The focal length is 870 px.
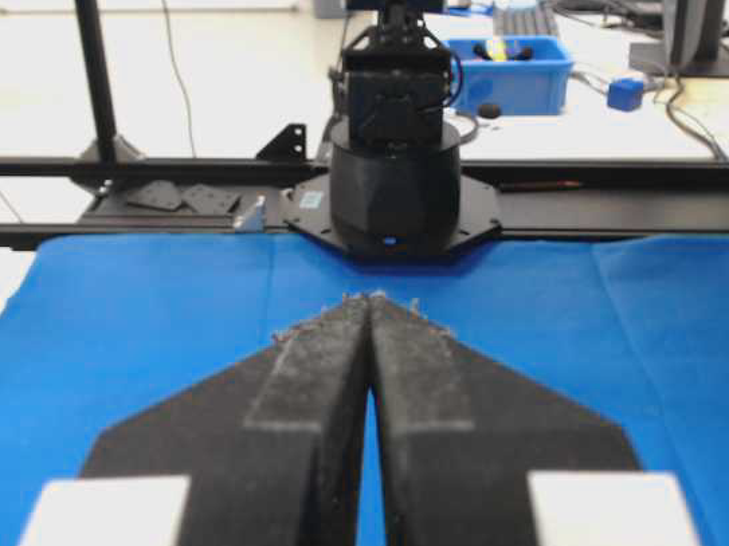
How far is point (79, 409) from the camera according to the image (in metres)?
0.597

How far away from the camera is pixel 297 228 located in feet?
2.666

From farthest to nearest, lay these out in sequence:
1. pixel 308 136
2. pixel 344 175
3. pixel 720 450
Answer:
1. pixel 308 136
2. pixel 344 175
3. pixel 720 450

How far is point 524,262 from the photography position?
78.7 centimetres

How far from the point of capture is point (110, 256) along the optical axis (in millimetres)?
781

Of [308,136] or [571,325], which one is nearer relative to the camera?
[571,325]

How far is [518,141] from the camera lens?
3.525 feet

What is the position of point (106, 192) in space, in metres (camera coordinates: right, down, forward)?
(-0.264, -0.083, 0.902)

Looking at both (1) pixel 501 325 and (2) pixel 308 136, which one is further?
(2) pixel 308 136

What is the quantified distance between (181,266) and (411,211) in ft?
0.680

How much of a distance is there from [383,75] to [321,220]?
0.162 m

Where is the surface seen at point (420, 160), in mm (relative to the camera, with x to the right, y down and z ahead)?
(48, -96, 746)

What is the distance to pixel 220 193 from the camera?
900 mm

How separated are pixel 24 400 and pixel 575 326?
0.416 meters

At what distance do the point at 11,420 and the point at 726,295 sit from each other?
0.573m

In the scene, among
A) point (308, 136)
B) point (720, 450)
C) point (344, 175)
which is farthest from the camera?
point (308, 136)

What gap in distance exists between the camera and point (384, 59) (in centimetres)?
71.0

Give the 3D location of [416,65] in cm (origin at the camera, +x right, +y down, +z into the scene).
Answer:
(4.3, -16.9, 71.3)

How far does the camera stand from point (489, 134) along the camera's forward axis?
1.097 metres

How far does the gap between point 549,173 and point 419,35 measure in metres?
0.281

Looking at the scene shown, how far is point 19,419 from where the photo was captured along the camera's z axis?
1.924 ft

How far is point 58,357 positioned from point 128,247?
17.2 centimetres

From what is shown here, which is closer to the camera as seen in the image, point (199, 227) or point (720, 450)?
point (720, 450)
